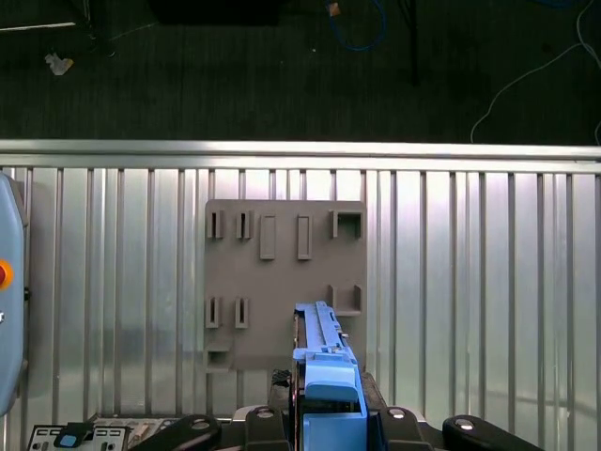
Prompt: the depth at the spot at pixel (x=24, y=146) (millimetres)?
Response: Looks like 479 mm.

Prompt: Give me the range from the camera to the spot at pixel (x=562, y=273). Answer in millimetres.
Response: Approximately 495 mm.

Prompt: Tell me if the spot at pixel (x=203, y=333) is beyond 200 mm from the camera. Write 1 for yes and 0 for no.
Response: 1

Prompt: Is the spot at pixel (x=300, y=217) set back farther from the camera than the spot at pixel (x=496, y=74)? Write 1 for yes and 0 for no.
Response: 0

Prompt: How far back from the lens is the spot at pixel (x=331, y=52) (millimetres)?
Response: Roughly 1331 mm.

Prompt: How far back from the lens is the spot at pixel (x=519, y=129) (millimetres)?
Response: The camera is 1346 mm from the spot at pixel (x=519, y=129).

Prompt: For the log: distance between the spot at pixel (x=203, y=333) and the spot at pixel (x=300, y=217) (millimetres)?
Response: They're about 195 mm apart.

